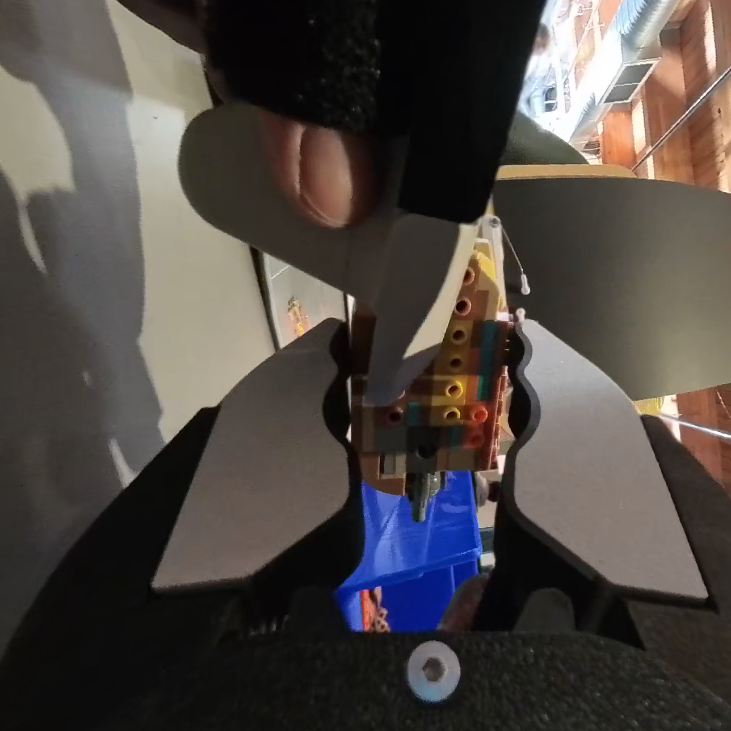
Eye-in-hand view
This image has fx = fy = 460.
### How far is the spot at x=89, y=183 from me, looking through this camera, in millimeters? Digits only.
141

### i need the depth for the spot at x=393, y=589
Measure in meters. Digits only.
0.455

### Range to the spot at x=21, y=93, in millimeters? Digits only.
122

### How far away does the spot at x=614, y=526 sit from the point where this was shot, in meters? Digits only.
0.066

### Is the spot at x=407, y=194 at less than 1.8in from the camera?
Nope

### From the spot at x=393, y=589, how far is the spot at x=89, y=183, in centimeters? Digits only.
42.9

